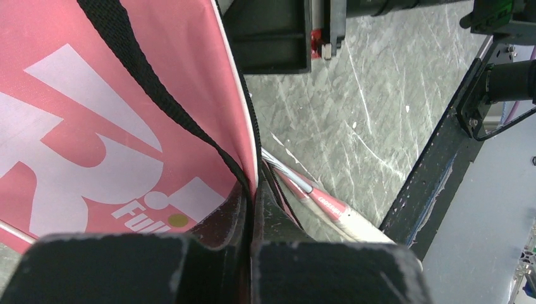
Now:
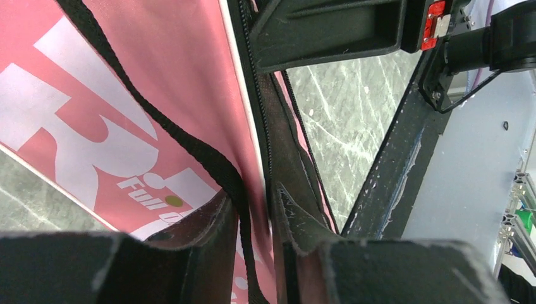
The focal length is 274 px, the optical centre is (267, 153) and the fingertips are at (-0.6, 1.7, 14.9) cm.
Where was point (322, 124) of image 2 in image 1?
[362, 138]
